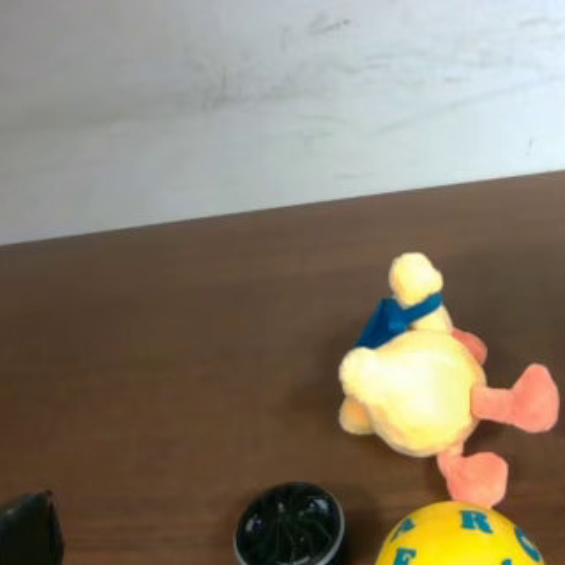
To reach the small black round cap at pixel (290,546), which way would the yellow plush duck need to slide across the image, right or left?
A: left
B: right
A
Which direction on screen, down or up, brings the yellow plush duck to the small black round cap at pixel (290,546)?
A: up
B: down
B
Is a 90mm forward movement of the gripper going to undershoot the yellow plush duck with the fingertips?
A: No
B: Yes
B
